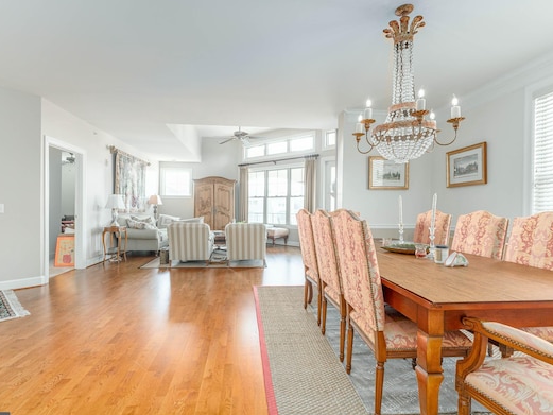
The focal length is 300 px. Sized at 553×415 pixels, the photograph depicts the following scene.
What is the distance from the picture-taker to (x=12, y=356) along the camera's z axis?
2100mm

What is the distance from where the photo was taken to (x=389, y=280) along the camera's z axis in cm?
151

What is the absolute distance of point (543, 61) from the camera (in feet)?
9.51

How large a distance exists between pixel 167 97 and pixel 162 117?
946 millimetres

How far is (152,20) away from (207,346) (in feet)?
8.23

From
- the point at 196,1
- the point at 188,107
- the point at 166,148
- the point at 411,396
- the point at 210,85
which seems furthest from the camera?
the point at 166,148

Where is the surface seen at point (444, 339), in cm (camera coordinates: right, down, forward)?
(82, 64, 147)

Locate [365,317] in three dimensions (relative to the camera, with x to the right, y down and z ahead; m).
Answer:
(0.46, 0.57, 1.55)

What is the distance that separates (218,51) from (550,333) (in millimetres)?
3093

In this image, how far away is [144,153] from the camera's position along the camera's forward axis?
7809 mm

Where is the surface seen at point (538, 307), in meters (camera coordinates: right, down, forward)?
(1.03, 0.39, 1.19)

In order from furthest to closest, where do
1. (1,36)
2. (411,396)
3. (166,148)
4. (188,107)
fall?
(166,148), (188,107), (1,36), (411,396)

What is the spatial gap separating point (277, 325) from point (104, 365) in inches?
53.0

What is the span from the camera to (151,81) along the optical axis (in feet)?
11.2

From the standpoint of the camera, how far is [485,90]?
143 inches

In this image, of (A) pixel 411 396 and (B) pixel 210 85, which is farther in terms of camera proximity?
(B) pixel 210 85

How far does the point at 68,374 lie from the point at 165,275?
276 centimetres

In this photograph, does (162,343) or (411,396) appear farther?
(162,343)

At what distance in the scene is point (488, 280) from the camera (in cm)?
152

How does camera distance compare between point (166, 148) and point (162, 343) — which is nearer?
point (162, 343)

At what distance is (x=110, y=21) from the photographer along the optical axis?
91.0 inches

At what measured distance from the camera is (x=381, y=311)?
1.43 metres

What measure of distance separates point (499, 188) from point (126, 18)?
4064 millimetres
